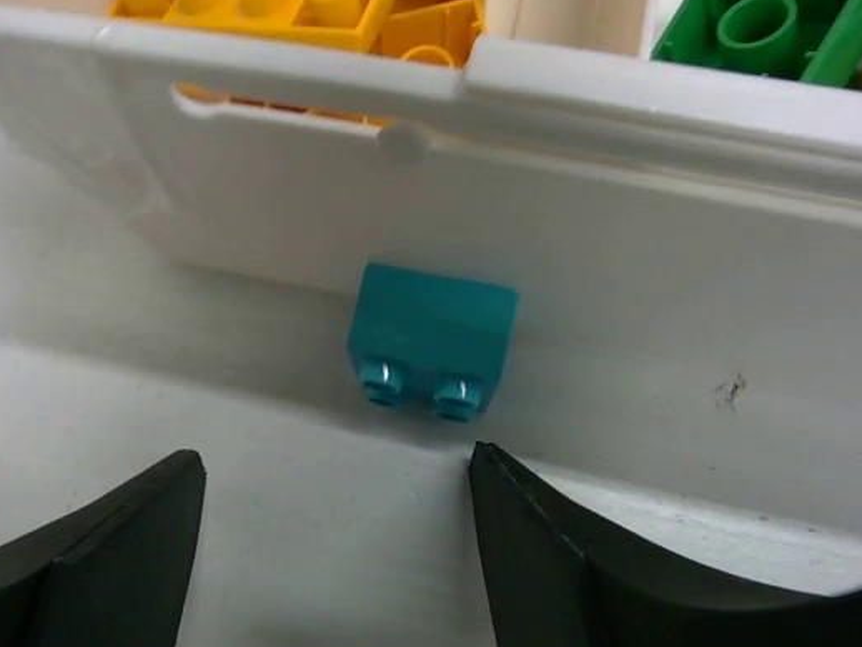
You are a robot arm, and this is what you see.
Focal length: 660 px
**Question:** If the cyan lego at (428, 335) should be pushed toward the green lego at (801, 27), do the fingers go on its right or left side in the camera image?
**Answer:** Left.

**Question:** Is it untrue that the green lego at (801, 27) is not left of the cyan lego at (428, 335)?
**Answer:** No.

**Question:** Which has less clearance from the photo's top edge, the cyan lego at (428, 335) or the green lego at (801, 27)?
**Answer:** The green lego.

